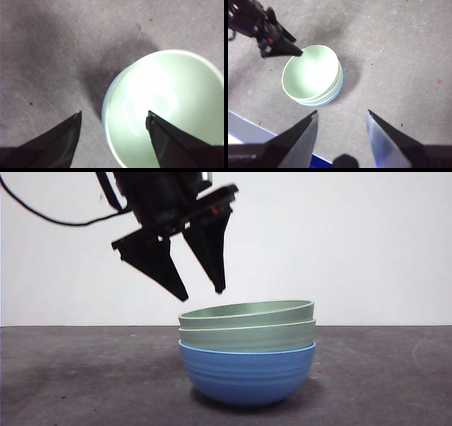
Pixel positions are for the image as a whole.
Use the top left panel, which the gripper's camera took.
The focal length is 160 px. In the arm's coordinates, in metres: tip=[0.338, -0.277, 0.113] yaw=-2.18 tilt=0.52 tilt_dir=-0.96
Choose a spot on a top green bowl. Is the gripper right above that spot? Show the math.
Top green bowl: pixel (164, 105)
Where the gripper would land: (105, 113)
Offset right in the picture: about 0.098 m
Offset up in the picture: about 0.008 m
Picture right, in the arm's axes = (cos(yaw), sin(yaw)) = (cos(-2.18), sin(-2.18)) = (-0.572, -0.820)
Picture up, in the arm's axes = (-sin(yaw), cos(yaw)) = (0.820, -0.572)
Move = offset right * picture right + offset up * picture up = 0.098 * (-0.572, -0.820) + 0.008 * (0.820, -0.572) = (-0.049, -0.085) m
New position = tip + move = (0.338, -0.277) + (-0.049, -0.085) = (0.289, -0.362) m
Length of the move = sqrt((-0.049)^2 + (-0.085)^2) = 0.098 m
Lined up (within 0.02 m)? 0.098 >= 0.02, so no
